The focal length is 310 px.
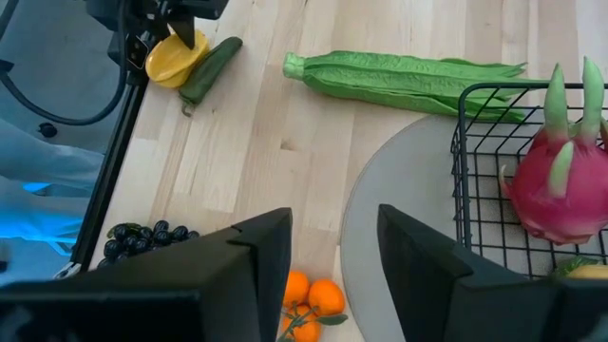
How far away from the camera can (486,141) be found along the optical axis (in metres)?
0.40

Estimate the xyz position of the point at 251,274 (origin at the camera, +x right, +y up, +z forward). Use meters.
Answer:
(-0.010, -0.021, 0.062)

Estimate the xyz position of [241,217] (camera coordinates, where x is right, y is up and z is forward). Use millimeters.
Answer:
(-80, -61, 408)

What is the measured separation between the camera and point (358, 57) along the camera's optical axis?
15.71 inches

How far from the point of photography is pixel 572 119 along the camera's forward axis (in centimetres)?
38.7

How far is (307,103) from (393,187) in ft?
0.56

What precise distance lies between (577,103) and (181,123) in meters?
0.54

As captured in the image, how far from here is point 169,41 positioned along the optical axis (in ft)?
1.44

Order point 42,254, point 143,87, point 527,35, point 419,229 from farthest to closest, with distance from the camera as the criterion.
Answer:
point 42,254 > point 143,87 > point 527,35 > point 419,229

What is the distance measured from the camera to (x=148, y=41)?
0.51m

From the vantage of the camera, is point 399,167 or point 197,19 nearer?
point 399,167

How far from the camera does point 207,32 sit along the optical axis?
50.8 cm

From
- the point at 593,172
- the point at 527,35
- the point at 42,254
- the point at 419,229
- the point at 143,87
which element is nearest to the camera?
the point at 419,229

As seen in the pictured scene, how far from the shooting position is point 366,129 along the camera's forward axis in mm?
421

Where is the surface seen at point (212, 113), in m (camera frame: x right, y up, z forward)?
(-0.134, 0.086, 0.461)

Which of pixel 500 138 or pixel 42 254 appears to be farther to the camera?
pixel 42 254

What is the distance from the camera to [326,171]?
0.41 m

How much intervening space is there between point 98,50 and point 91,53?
4.6cm

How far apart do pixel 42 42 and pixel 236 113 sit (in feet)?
7.51

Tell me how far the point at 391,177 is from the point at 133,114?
1.311 ft

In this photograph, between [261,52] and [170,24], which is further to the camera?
[261,52]

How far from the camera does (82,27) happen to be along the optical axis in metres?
1.94

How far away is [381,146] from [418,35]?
186 mm
